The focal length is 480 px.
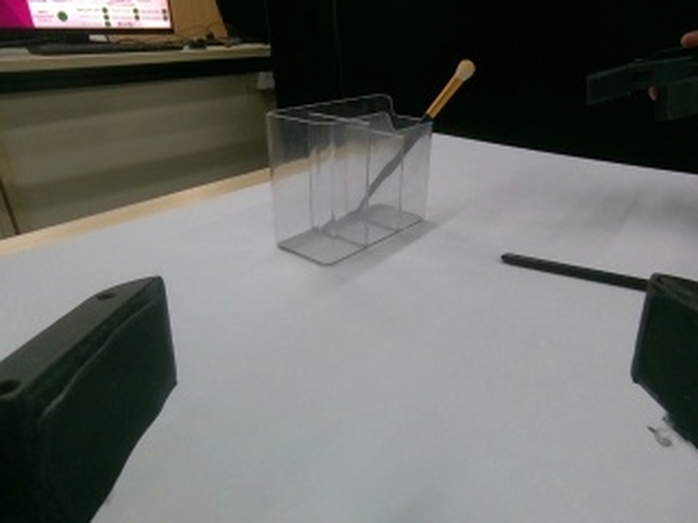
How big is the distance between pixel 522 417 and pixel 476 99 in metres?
1.033

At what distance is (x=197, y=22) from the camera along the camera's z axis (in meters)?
2.065

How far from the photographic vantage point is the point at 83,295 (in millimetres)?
304

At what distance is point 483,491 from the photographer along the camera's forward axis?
0.578ft

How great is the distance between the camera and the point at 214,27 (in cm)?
213.9

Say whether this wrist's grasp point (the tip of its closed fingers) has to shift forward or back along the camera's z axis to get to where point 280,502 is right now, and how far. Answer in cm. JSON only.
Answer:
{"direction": "forward", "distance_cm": 6.0}

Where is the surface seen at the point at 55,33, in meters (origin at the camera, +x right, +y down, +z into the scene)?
(-0.939, -0.731, 1.519)

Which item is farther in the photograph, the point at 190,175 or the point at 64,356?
the point at 190,175

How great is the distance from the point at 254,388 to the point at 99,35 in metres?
1.792

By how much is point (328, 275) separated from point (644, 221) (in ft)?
0.954

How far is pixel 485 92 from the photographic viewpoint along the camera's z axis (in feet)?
3.568

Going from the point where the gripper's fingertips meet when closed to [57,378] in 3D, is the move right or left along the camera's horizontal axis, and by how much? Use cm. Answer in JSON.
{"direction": "left", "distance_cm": 4.8}

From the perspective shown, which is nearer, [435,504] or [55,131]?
[435,504]

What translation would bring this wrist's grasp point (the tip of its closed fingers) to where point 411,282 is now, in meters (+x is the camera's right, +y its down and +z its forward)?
(0.031, 0.006, 0.206)

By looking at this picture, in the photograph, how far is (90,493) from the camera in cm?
6.5

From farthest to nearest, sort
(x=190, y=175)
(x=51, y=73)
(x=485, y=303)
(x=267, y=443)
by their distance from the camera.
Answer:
(x=190, y=175)
(x=51, y=73)
(x=485, y=303)
(x=267, y=443)

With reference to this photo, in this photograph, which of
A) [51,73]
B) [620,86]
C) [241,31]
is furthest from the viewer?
[241,31]

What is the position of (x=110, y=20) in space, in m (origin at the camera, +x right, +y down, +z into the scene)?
(-0.813, -0.821, 1.613)

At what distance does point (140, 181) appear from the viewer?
1570 mm

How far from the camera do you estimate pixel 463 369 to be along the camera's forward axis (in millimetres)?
239

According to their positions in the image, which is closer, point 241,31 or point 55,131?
point 55,131

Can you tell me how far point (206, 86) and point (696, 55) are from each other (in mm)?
1558

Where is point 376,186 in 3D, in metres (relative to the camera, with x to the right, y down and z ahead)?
(0.020, -0.056, 0.350)

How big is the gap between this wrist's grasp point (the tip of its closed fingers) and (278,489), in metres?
0.108

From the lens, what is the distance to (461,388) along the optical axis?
0.226m

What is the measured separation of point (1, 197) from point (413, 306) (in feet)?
4.614

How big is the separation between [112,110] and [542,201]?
1394 mm
